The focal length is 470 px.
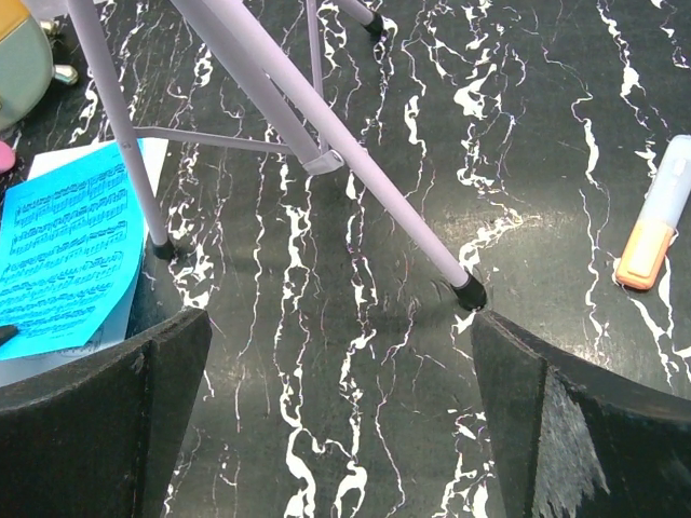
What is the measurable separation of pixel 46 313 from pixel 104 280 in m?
0.057

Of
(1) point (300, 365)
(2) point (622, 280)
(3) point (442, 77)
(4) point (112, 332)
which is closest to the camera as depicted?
(2) point (622, 280)

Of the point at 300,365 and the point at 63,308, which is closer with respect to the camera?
the point at 300,365

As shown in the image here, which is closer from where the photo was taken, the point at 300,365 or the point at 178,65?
the point at 300,365

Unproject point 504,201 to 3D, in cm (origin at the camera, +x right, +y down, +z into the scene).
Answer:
(12.6, -4.6, 36.6)

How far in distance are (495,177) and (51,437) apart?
0.358 meters

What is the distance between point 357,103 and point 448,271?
216 millimetres

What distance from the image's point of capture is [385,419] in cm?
34.0

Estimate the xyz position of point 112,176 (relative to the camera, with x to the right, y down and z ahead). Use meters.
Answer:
(-0.264, -0.094, 0.540)

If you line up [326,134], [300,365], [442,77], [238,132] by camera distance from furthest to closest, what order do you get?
[238,132], [442,77], [300,365], [326,134]

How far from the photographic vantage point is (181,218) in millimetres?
480

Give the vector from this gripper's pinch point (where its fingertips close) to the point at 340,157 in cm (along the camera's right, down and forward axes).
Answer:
(0.0, -7.6, 11.3)

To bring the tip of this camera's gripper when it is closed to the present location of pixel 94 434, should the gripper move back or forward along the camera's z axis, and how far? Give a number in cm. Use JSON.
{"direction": "back", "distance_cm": 6.3}

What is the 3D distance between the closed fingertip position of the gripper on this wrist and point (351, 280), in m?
0.240

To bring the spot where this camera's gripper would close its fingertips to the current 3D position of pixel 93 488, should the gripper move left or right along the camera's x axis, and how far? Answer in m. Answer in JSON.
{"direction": "left", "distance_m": 0.044}

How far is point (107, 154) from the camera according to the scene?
1.819 feet

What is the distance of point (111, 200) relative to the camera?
525 mm

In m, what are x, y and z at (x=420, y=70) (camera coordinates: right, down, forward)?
(0.071, -0.178, 0.440)

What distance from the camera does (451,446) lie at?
0.318 meters

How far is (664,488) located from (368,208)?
359 mm

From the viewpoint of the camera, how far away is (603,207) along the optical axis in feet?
1.108

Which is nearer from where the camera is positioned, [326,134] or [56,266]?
[326,134]

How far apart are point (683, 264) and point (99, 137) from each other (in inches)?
23.88

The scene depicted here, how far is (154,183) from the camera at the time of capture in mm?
511

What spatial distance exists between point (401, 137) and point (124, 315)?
31.4cm

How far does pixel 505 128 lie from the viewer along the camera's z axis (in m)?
0.388

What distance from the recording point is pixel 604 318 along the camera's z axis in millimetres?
312
